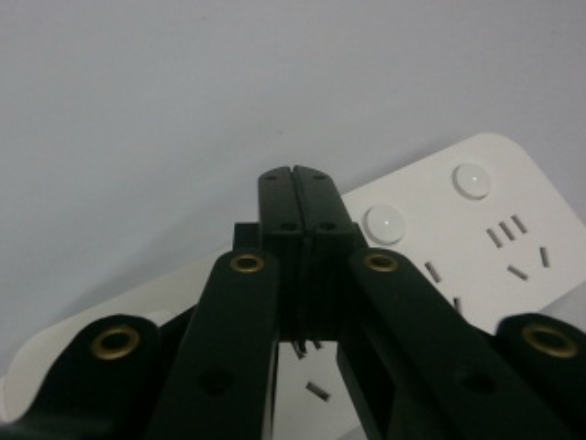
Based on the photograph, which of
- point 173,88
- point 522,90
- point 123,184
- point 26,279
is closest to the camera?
point 26,279

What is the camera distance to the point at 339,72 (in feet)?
0.70

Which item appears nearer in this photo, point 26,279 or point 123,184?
point 26,279

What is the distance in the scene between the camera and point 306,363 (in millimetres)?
126

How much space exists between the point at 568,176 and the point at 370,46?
0.402 ft

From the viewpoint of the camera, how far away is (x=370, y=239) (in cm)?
14.5

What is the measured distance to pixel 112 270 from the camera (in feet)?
0.51

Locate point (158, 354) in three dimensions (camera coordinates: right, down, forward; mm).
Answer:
(-21, 21, 60)

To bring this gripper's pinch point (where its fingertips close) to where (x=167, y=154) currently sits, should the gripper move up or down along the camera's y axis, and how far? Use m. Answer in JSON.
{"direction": "up", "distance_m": 0.025}

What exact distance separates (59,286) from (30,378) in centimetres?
4.6

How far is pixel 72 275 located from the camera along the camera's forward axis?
151 millimetres

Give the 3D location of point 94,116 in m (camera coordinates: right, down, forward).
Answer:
(-0.093, -0.049, 0.179)

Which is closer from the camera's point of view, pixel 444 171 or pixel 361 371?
pixel 361 371

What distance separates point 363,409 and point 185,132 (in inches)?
5.82

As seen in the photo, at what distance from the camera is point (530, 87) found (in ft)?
0.76

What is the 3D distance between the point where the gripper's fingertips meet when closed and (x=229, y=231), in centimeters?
6.6

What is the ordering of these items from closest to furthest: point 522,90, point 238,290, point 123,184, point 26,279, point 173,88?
1. point 238,290
2. point 26,279
3. point 123,184
4. point 173,88
5. point 522,90

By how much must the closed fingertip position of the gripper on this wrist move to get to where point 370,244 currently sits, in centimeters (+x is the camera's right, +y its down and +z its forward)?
(3.1, 1.3, 3.7)

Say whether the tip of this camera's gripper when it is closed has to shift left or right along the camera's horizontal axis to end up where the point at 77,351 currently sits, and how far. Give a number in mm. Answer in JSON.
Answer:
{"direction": "left", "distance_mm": 29}

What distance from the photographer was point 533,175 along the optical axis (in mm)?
168

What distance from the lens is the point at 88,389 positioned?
5.1 cm

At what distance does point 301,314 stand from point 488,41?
8.95 inches

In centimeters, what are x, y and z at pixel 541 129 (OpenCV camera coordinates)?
(13.1, -4.8, 22.0)

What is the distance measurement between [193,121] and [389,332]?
154mm

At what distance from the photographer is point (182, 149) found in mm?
180

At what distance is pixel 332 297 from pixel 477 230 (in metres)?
0.09

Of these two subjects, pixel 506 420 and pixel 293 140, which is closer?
pixel 506 420
